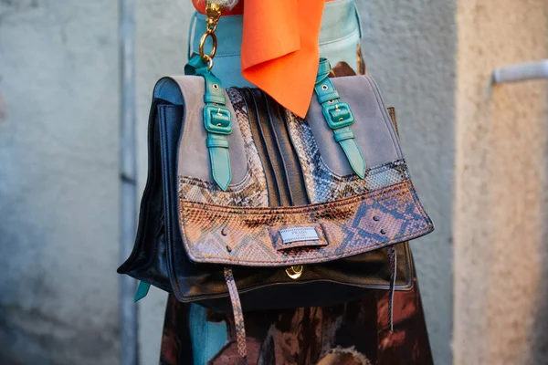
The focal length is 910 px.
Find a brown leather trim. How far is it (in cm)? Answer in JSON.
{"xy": [333, 218], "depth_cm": 104.9}
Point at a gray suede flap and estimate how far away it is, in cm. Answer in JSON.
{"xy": [330, 151], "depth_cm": 109.5}
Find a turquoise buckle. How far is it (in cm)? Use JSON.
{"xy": [338, 115], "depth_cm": 110.9}
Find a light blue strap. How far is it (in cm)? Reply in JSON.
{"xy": [215, 121], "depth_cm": 105.2}
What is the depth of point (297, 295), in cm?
105.6
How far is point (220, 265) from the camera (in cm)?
98.3
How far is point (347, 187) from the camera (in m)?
1.07
